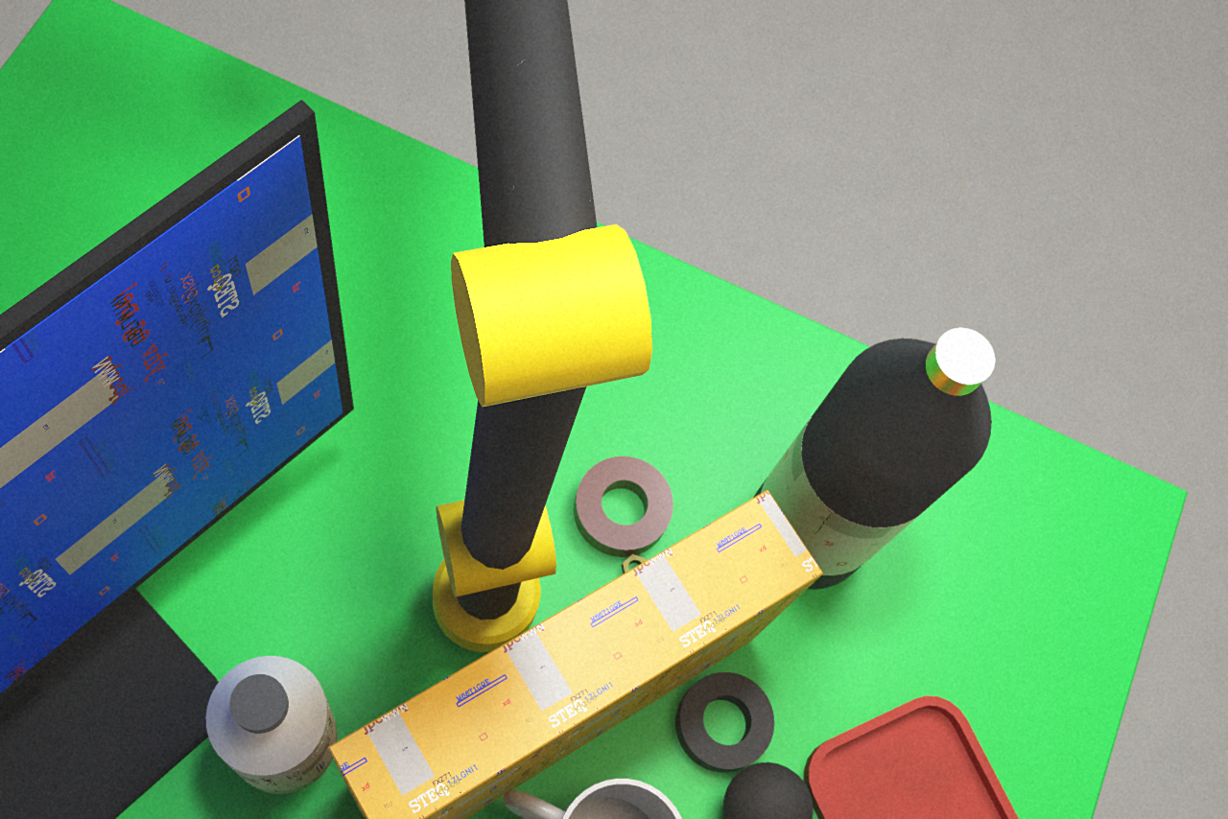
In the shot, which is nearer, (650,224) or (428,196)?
(428,196)

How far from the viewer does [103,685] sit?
0.884m

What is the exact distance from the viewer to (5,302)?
38.40 inches

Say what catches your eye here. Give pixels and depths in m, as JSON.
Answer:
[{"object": "box", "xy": [578, 670], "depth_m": 0.745}]

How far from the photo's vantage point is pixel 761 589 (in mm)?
773

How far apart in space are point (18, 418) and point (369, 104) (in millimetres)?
1342

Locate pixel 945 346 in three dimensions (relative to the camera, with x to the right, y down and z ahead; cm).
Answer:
(16.5, -3.1, 70.2)

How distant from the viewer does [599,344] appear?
1.531 feet

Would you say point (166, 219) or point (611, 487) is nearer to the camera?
point (166, 219)

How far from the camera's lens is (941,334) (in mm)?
1841

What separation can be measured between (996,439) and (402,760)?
1.718 ft

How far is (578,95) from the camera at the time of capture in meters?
0.526

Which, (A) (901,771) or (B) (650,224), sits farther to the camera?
(B) (650,224)

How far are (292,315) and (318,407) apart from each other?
137mm

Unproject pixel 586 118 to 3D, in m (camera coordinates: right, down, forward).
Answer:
(-0.037, -0.391, 1.891)

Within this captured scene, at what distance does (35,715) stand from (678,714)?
0.404 m

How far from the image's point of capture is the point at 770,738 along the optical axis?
915mm

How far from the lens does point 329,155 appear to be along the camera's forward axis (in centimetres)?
104.7
